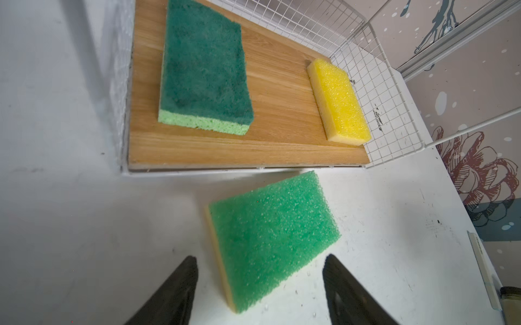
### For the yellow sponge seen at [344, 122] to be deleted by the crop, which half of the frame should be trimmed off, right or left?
right

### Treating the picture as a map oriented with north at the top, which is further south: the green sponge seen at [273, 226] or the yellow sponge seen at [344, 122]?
the green sponge

